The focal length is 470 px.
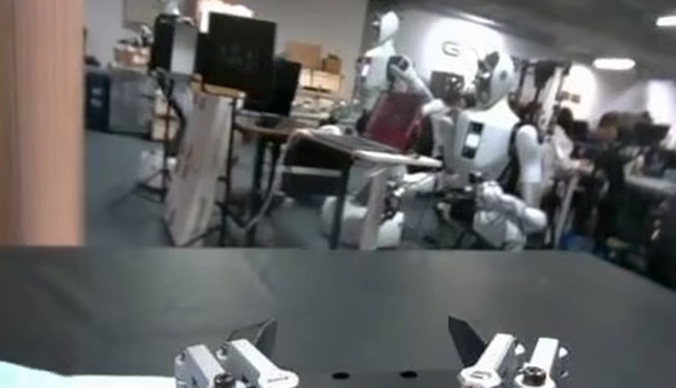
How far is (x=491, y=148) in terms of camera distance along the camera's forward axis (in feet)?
6.53

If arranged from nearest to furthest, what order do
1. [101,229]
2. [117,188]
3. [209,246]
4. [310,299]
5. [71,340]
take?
[71,340], [310,299], [209,246], [101,229], [117,188]

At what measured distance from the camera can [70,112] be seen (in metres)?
1.30

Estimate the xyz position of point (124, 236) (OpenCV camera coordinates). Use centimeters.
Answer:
(-125.5, 25.3, 275.3)

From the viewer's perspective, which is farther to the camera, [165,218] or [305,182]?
[305,182]

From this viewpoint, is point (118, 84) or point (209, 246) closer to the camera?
point (209, 246)

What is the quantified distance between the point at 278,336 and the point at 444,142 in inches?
75.36

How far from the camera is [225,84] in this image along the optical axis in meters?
2.15

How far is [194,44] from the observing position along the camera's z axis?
2885 mm

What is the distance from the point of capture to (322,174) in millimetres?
4077

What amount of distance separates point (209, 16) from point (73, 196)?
44.46 inches

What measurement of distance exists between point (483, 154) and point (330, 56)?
4.96m

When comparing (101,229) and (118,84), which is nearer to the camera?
(101,229)

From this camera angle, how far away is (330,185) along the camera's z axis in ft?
13.32

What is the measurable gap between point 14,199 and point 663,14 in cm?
589.4

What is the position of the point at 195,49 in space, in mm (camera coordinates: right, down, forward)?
(-866, -881, 2903)

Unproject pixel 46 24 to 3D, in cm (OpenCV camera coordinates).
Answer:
(-82.1, -47.5, 134.4)

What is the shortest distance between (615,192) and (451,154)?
1.44m

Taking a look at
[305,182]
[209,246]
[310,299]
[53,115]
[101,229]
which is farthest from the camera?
[305,182]

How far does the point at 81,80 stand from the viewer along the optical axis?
1.28 m

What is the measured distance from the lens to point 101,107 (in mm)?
5770

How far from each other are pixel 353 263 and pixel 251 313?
0.20m

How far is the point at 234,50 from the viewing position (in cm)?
213.3
